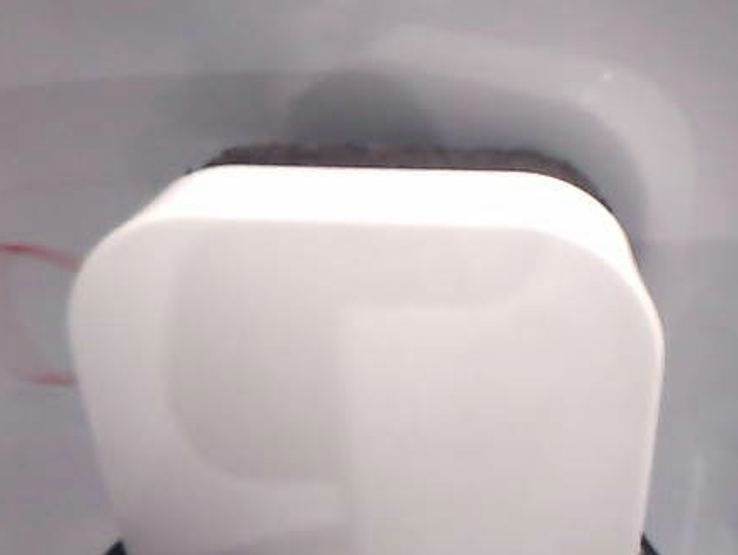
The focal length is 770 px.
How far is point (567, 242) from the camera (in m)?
0.071
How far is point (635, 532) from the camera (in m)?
0.086
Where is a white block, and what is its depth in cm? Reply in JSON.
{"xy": [369, 429], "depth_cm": 8.0}
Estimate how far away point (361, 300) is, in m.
0.073
